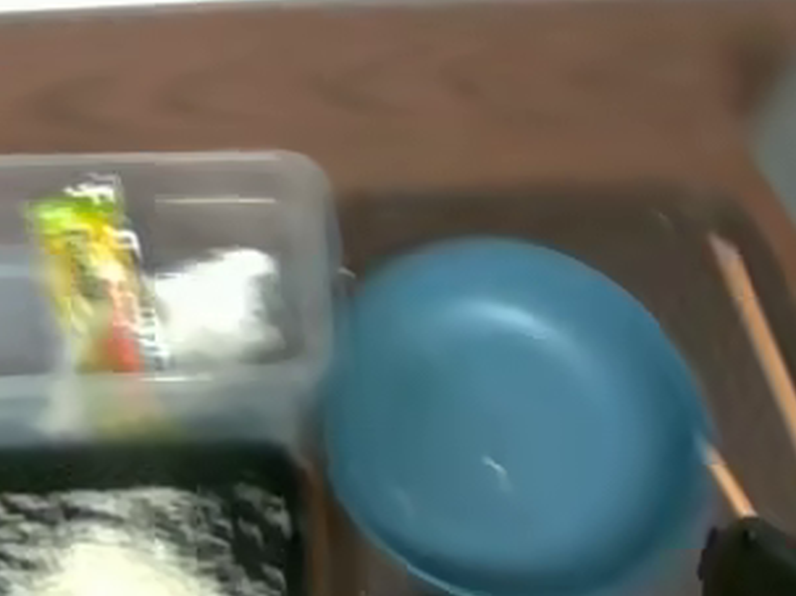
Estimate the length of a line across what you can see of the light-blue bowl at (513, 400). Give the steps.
Real span ≈ 19.6 cm
Edges: (324, 424), (707, 424)
Span in the image = 707 - 324 = 383 px
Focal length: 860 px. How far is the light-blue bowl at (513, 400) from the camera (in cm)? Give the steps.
Distance from the camera = focal length · real span / span in the image = 860 · 19.6 / 383 = 44.0 cm
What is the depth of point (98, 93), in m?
0.600
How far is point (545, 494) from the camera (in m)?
0.454
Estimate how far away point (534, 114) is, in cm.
61.7
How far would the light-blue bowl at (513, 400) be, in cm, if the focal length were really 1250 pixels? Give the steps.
Distance from the camera = focal length · real span / span in the image = 1250 · 19.6 / 383 = 64.0 cm
